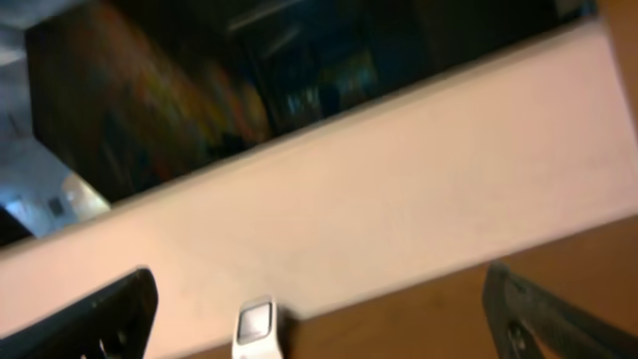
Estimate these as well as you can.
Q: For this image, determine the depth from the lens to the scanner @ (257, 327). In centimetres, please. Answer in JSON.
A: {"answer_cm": 60.9}
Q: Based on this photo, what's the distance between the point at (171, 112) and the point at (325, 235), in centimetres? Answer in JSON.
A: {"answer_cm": 41.7}
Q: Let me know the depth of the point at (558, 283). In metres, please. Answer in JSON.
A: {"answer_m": 0.520}
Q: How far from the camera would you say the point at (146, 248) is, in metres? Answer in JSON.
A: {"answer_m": 0.703}
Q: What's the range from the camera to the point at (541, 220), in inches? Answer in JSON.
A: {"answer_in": 25.1}
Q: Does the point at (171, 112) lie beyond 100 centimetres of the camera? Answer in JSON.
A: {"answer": false}
